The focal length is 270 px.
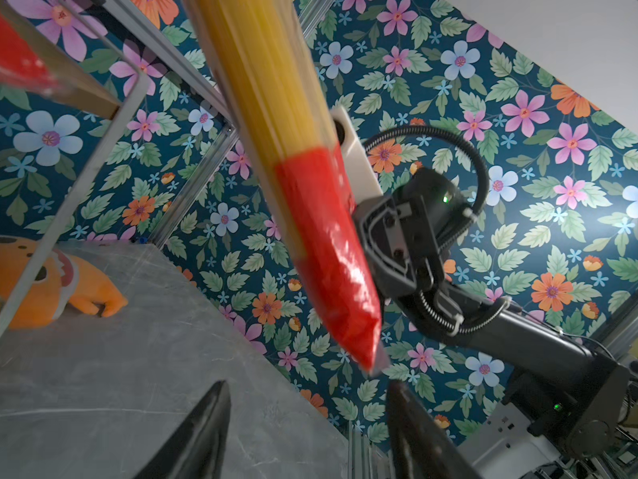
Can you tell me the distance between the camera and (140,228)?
2.310ft

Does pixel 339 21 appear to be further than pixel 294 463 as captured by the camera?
Yes

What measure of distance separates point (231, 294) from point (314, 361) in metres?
0.295

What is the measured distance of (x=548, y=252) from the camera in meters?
0.652

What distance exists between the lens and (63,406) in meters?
0.311

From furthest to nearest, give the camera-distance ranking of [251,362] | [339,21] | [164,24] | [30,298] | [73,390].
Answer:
1. [339,21]
2. [251,362]
3. [164,24]
4. [73,390]
5. [30,298]

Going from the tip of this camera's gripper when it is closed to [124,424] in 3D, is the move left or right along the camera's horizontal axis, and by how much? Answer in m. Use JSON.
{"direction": "left", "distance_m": 0.254}

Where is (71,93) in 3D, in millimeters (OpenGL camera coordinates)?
(-133, 73, -140)

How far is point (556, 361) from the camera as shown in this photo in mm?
310

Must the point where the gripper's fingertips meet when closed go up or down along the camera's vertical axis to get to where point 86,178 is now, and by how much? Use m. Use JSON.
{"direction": "up", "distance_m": 0.092}

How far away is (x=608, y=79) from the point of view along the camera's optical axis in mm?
626

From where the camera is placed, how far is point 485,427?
387mm

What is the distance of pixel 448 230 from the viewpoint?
279 mm

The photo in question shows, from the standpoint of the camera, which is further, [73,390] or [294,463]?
[294,463]

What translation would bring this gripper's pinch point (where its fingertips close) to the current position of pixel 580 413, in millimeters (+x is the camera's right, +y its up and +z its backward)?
(301, -133, -217)

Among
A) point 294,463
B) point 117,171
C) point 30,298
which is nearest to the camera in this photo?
point 30,298

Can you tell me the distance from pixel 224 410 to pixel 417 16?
0.873 metres

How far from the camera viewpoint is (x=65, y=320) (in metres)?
0.393

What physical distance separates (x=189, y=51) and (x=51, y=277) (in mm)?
424

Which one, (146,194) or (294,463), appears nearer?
(294,463)

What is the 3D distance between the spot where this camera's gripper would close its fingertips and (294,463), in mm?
520

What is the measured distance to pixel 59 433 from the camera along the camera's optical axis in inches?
11.39

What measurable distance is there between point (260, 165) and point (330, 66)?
2.447 feet

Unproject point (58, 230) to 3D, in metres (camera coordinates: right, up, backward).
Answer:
(-0.189, 0.006, -0.187)

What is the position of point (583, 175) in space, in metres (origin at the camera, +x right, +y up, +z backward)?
(0.609, 0.137, -0.637)

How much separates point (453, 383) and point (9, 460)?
2.610 ft

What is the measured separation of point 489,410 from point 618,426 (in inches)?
17.22
